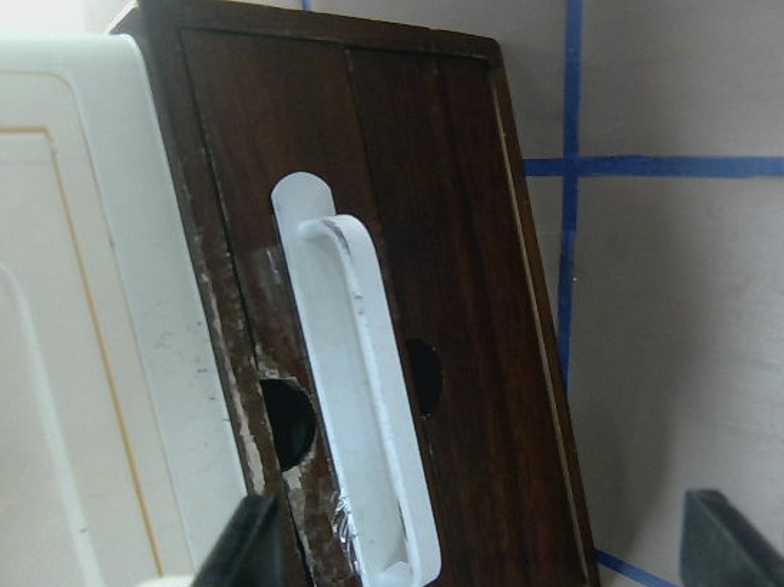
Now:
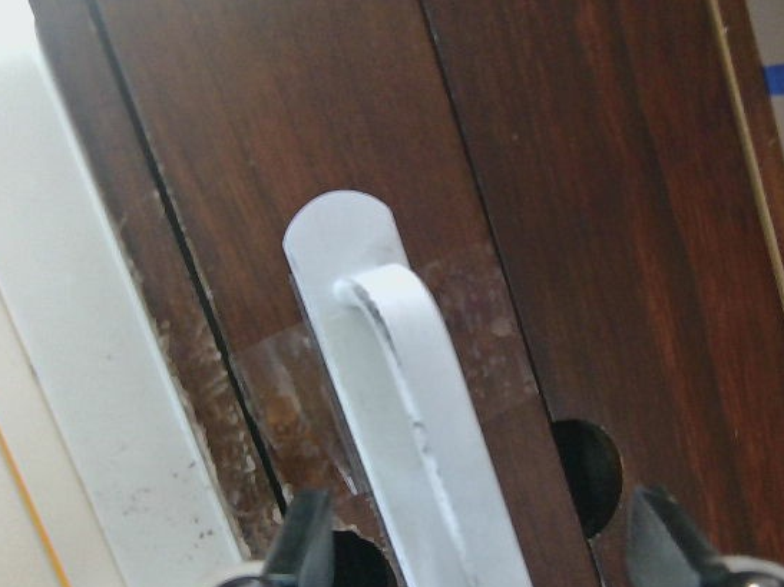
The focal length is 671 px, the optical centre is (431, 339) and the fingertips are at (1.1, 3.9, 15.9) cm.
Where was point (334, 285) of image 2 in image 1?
[299, 225]
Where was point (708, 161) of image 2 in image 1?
[494, 207]
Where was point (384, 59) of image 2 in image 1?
[331, 107]
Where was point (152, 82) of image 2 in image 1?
[208, 87]
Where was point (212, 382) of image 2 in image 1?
[224, 269]
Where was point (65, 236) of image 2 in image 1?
[144, 164]
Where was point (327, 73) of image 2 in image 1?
[300, 107]
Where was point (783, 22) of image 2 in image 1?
[533, 135]
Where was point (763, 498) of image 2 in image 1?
[518, 411]
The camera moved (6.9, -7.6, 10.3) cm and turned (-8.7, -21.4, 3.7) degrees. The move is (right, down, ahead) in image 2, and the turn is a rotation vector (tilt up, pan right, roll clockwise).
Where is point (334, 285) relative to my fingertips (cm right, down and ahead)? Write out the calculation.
In image 1: (299, 225)
Lens distortion: small
With the camera's turn undone = (299, 225) rotated by (8.7, 21.4, -3.7) degrees = (542, 117)
Disparity in x = 542 - 334 = 208 px
Pixels from centre = 542 - 431 = 111 px
Depth = (focal length * move right - pixels from centre * move ahead) / disparity = (671 * 6.9 - 111 * 10.3) / 208 = (4629.9 - 1143.3) / 208 = 3486.6 / 208 = 16.8 cm
Right of the camera = (x - centre x) * depth / focal length = (334 - 431) * 16.8 / 671 = -2.4 cm
Down from the camera = (y - centre y) * depth / focal length = (285 - 339) * 16.8 / 671 = -1.4 cm
Offset = (right, down, depth) - fingertips = (-2.4, -1.4, 16.8) - (1.1, 3.9, 15.9) = (-3.5, -5.3, 0.9) cm
Between the fingers? no
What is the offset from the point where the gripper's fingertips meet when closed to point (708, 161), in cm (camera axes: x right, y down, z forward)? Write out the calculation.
In image 1: (494, 207)
Lens distortion: small
With the camera's turn undone = (494, 207) rotated by (8.7, 21.4, -3.7) degrees = (765, 60)
Disparity in y = 60 - 161 = -101 px
Pixels from centre = 60 - 339 = -279 px
Depth = (focal length * move down - pixels from centre * move ahead) / disparity = (671 * (-7.6) - (-279) * 10.3) / (-101) = (-5099.6 - (-2873.7)) / (-101) = -2225.9 / (-101) = 22.0 cm
Right of the camera = (x - centre x) * depth / focal length = (708 - 431) * 22.0 / 671 = 9.1 cm
Down from the camera = (y - centre y) * depth / focal length = (161 - 339) * 22.0 / 671 = -5.8 cm
Offset = (right, down, depth) - fingertips = (9.1, -5.8, 22.0) - (1.1, 3.9, 15.9) = (8.0, -9.7, 6.1) cm
Between the fingers? no
